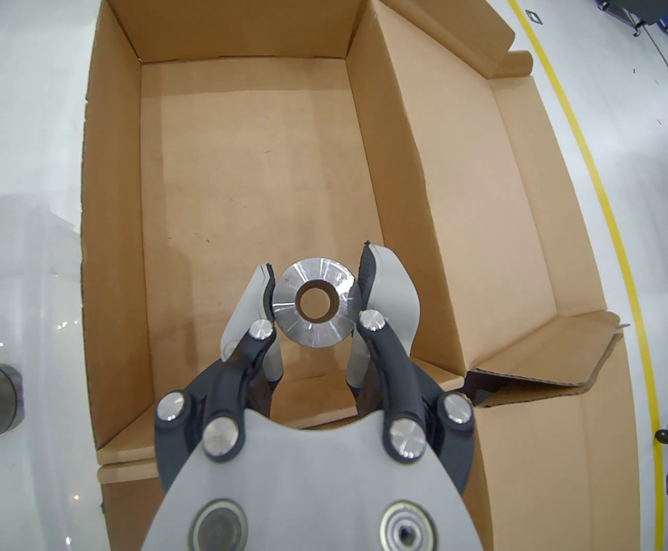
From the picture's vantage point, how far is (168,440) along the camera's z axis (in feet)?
0.20

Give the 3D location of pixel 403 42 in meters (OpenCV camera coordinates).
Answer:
(0.067, -0.191, 0.203)

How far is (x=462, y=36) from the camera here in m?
0.24

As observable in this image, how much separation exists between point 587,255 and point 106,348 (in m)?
0.45

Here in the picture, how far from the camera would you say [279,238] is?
0.709ft

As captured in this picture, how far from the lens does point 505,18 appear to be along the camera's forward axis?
4.190 ft

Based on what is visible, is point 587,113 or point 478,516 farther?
point 587,113

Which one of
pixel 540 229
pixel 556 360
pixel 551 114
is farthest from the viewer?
pixel 551 114

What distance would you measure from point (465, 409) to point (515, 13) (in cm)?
228.1

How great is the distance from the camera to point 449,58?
0.810ft

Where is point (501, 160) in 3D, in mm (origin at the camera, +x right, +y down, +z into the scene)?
(189, -111, 257)

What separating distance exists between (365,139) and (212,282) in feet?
0.63

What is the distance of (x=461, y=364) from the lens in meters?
0.15

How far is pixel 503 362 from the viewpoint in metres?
0.16

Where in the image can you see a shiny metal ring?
(335, 321)

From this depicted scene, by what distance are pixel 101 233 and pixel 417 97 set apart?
24.2 cm

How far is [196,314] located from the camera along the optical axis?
0.20m

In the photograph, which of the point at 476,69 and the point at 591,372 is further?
the point at 476,69
